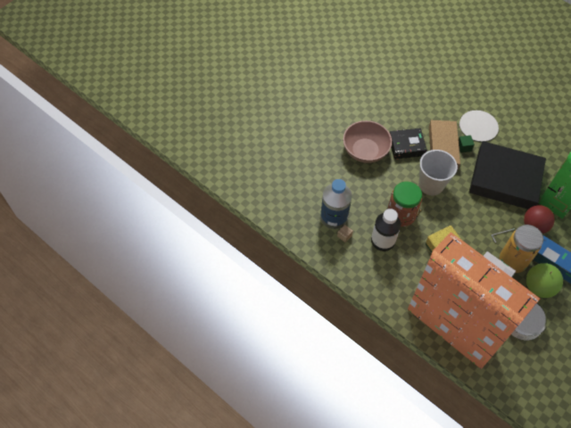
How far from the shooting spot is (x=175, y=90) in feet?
5.935

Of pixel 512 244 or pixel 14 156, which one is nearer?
pixel 512 244

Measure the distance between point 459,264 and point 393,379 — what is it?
28.1 cm

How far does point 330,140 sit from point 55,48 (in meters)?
0.799

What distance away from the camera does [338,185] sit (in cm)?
150.1

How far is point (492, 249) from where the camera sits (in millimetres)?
1586

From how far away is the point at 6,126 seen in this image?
1640mm

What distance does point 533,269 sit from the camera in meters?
1.500

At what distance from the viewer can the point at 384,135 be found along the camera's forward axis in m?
1.712

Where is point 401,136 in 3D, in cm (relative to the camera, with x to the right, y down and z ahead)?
(28.7, -19.2, 171.0)

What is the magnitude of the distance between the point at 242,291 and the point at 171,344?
1005mm

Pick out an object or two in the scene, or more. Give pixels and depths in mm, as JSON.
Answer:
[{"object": "cube", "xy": [466, 144], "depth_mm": 1698}, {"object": "box", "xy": [469, 300], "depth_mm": 1289}]

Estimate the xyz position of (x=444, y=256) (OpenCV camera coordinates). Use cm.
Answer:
(29.0, 7.7, 125.5)

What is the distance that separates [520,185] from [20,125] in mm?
1162

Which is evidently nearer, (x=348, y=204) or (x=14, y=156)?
(x=348, y=204)

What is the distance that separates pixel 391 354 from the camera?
7.625 ft

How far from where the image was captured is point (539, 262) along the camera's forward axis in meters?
1.565

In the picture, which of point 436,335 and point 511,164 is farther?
point 511,164
